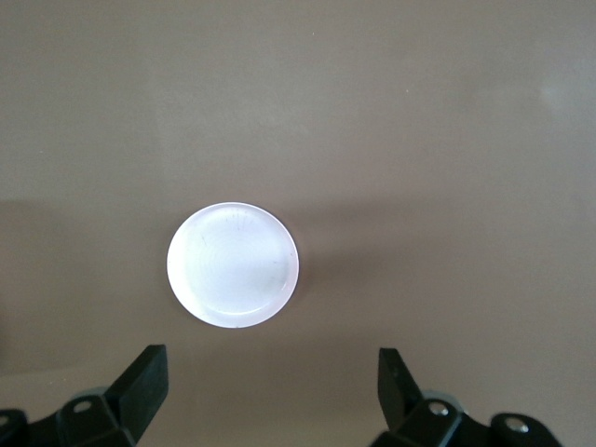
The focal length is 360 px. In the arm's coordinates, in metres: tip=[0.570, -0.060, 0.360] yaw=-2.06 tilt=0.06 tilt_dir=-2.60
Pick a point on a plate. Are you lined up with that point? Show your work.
Plate: pixel (233, 255)
Spot straight below the gripper: (276, 230)
Error right in the picture ≈ -0.064 m
Error up in the picture ≈ -0.037 m
Picture right, in the arm's axes = (cos(yaw), sin(yaw)) = (cos(-2.06), sin(-2.06)) = (-0.470, -0.883)
Picture up, in the arm's axes = (-sin(yaw), cos(yaw)) = (0.883, -0.470)
Move = error right × picture right + error up × picture up = -0.064 × (-0.470, -0.883) + (-0.037) × (0.883, -0.470) = (-0.003, 0.074) m
Goal = tip + move = (0.570, -0.060) + (-0.003, 0.074) = (0.567, 0.014) m
Length of the move = √((-0.003)² + 0.074²) = 0.074 m
Lined up (within 0.02 m)? 0.074 ≥ 0.02, so no
